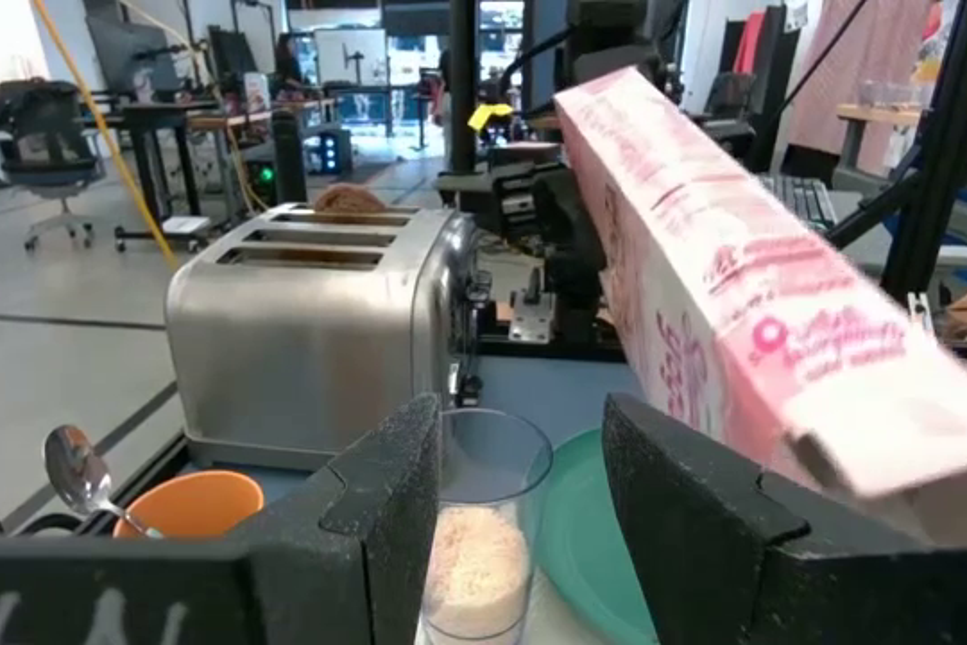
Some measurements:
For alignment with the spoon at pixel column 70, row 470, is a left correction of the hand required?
yes

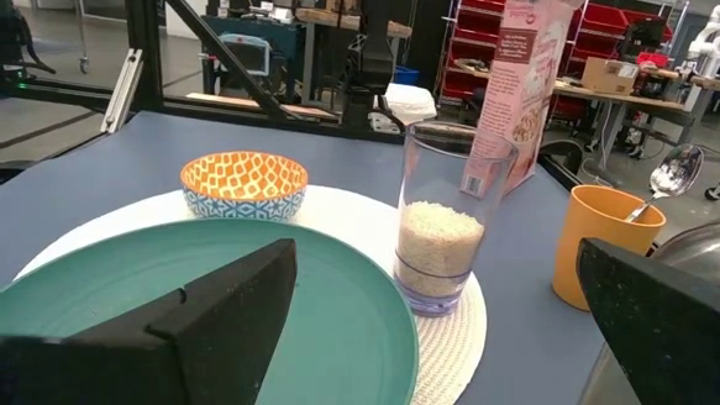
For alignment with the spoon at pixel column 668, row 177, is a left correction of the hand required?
no

